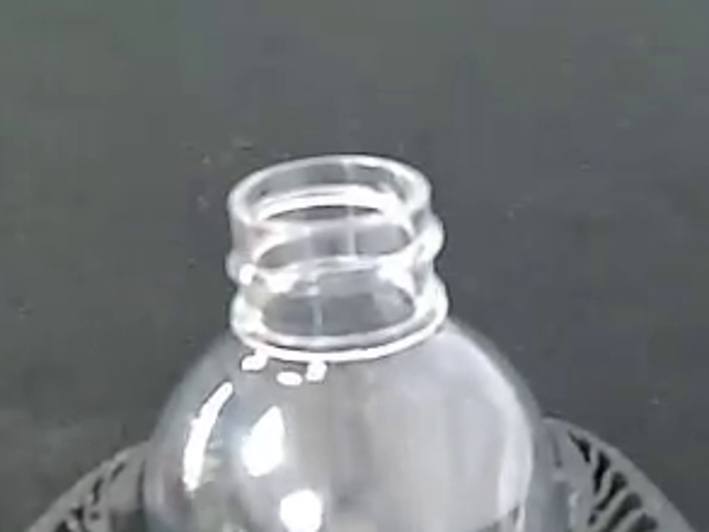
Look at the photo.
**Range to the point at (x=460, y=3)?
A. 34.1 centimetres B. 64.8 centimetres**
A

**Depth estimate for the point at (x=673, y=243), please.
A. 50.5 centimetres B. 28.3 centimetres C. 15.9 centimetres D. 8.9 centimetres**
B

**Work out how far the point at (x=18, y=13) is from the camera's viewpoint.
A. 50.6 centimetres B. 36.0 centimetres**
B

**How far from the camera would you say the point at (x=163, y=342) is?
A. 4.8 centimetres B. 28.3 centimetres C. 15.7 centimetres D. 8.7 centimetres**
B

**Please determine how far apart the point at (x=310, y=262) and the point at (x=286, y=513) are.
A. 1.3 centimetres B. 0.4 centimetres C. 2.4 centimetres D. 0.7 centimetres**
C

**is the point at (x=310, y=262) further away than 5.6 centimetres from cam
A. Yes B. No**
A

